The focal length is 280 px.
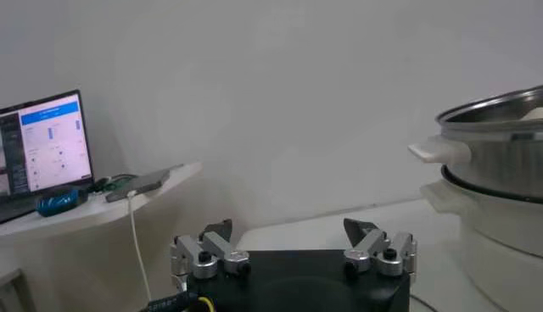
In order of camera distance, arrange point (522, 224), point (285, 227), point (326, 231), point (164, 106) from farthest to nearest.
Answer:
point (164, 106) > point (285, 227) > point (326, 231) > point (522, 224)

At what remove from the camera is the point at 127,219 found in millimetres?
853

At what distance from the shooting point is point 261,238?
65.2 centimetres

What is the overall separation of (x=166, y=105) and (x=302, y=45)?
388 mm

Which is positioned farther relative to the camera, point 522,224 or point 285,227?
point 285,227

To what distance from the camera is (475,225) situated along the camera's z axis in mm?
310

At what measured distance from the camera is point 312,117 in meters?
0.679

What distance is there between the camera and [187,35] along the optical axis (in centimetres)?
70.4

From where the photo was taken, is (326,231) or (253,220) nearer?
(326,231)

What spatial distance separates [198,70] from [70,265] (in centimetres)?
79.9

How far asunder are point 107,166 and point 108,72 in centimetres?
26.9

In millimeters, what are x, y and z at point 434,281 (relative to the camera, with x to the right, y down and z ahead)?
(222, 170, 381)

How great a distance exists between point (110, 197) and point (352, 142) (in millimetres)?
513

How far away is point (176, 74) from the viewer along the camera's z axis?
2.386ft

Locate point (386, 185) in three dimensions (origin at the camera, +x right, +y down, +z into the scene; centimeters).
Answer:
(27.3, 6.5, 67.6)

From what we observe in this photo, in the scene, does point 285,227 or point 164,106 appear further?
point 164,106

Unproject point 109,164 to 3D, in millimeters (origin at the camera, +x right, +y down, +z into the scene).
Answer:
(-486, 19, 815)

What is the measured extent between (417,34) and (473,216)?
457mm

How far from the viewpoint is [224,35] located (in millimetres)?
685

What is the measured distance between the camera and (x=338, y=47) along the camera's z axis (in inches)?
25.16

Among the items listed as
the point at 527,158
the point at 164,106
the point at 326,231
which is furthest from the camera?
the point at 164,106

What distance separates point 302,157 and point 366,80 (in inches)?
9.22

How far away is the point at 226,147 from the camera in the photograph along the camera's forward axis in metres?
0.734
